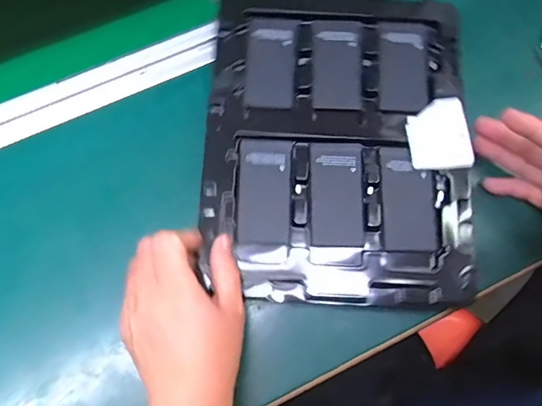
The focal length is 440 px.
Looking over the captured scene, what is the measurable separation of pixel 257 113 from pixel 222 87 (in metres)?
0.040

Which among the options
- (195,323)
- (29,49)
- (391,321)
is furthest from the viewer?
(29,49)

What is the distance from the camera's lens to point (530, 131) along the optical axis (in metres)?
0.330

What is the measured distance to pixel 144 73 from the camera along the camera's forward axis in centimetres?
41.5

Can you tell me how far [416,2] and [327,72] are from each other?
0.121 metres

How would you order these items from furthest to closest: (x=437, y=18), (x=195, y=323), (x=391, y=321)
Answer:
1. (x=437, y=18)
2. (x=391, y=321)
3. (x=195, y=323)

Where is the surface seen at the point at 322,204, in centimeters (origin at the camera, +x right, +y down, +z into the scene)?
(4.2, 0.1, 36.0)

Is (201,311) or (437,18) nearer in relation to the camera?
(201,311)

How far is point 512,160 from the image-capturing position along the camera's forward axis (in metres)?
0.376

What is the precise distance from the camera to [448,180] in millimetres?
366

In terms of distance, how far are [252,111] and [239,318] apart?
0.172 meters

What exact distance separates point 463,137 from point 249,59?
19.3 centimetres

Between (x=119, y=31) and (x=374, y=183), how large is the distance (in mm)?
330

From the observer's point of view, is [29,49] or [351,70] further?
[29,49]

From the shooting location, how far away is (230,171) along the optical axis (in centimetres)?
36.2

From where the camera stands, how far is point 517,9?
0.447 m

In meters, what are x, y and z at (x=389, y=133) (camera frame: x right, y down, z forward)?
(0.100, -0.060, 0.376)

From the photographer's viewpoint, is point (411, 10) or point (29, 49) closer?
point (411, 10)

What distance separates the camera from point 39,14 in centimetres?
48.1

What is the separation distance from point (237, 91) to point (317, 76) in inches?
2.78

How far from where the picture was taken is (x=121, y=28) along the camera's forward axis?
48.6 centimetres

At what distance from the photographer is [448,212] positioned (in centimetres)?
36.1

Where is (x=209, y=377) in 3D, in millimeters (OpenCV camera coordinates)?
(-40, 113, 289)
